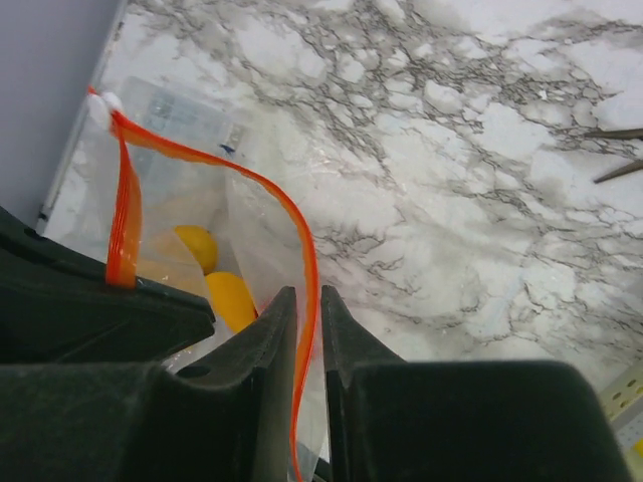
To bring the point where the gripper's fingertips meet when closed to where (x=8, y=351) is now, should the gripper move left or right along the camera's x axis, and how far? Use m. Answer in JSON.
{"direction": "left", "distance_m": 0.112}

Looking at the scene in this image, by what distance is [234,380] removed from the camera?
0.064 m

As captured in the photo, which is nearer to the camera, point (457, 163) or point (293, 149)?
point (457, 163)

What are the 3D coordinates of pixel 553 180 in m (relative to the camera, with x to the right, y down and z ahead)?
(0.195, -0.054, 0.334)

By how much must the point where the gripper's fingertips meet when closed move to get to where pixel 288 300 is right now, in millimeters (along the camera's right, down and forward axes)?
(-5, -2, -25)

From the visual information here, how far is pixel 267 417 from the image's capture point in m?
0.068

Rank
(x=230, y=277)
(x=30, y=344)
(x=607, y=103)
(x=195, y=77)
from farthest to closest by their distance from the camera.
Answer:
(x=195, y=77) > (x=230, y=277) > (x=607, y=103) > (x=30, y=344)

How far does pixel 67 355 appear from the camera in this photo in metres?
0.154

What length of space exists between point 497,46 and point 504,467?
0.396 meters

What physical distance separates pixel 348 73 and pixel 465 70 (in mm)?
110

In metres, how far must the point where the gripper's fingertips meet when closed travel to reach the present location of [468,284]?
0.247

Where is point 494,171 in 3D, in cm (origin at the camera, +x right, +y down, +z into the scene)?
(15.1, -6.4, 34.7)

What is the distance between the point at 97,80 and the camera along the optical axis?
48.3 cm

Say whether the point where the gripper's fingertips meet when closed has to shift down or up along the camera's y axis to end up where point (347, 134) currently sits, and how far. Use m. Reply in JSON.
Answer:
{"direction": "up", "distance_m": 0.126}

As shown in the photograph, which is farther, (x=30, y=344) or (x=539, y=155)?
(x=539, y=155)

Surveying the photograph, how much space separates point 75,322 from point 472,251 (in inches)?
12.05

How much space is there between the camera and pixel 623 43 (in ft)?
1.046

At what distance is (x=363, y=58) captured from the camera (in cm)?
38.1

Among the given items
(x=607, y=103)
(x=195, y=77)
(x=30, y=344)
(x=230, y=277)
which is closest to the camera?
(x=30, y=344)

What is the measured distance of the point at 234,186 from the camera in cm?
42.1

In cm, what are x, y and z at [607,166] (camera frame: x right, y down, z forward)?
(23.4, -6.4, 32.2)

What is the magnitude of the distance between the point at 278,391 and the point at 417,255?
300mm

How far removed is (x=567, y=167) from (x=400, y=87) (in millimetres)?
162

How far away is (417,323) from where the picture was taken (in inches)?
14.45

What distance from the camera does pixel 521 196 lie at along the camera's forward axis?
0.341 metres

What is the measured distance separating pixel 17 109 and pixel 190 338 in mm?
459

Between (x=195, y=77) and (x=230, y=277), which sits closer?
(x=230, y=277)
